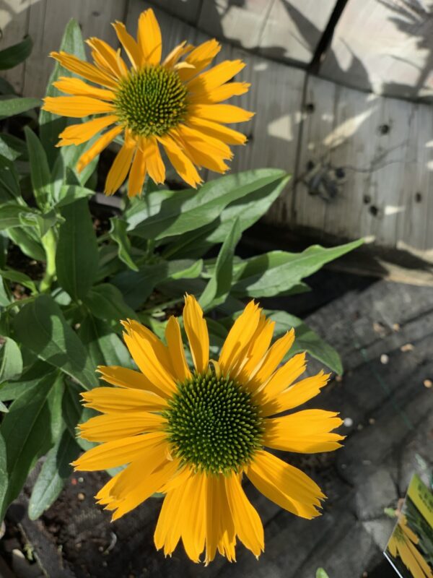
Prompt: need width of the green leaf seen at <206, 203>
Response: 2.1 centimeters

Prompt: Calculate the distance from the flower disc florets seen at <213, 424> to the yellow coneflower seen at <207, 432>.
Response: 0.4 centimeters

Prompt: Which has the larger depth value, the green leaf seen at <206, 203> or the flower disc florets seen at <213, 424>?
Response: the green leaf

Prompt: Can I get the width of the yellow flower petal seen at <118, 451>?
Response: 0.9 centimeters

